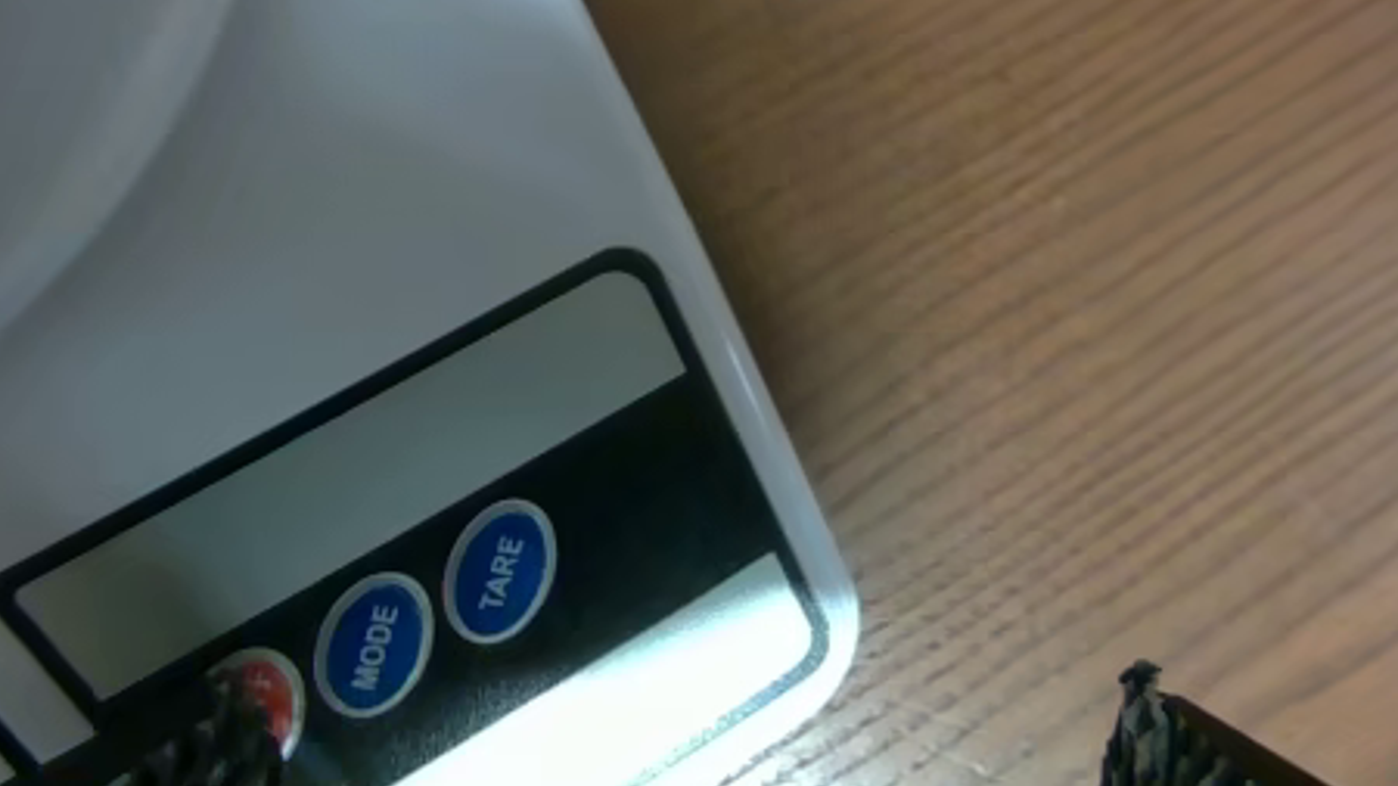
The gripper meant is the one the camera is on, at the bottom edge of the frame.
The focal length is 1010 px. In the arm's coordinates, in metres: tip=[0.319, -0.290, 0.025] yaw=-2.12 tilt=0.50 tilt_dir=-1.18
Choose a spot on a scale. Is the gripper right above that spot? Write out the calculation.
Scale: at (225, 361)
Going straight down, the gripper lands at: (643, 694)
Gap right in the picture ≈ -0.040 m
Gap up in the picture ≈ 0.037 m
Picture right, in the arm's axes = (cos(yaw), sin(yaw)) = (cos(-2.12), sin(-2.12)) = (-0.522, -0.853)
Picture up, in the arm's axes = (-sin(yaw), cos(yaw)) = (0.853, -0.522)
Move = gap right × picture right + gap up × picture up = -0.040 × (-0.522, -0.853) + 0.037 × (0.853, -0.522) = (0.052, 0.015) m
Goal = tip + move = (0.319, -0.290) + (0.052, 0.015) = (0.371, -0.275) m
Distance to move = √(0.052² + 0.015²) = 0.054 m
Lined up (within 0.02 m)? 0.054 ≥ 0.02, so no
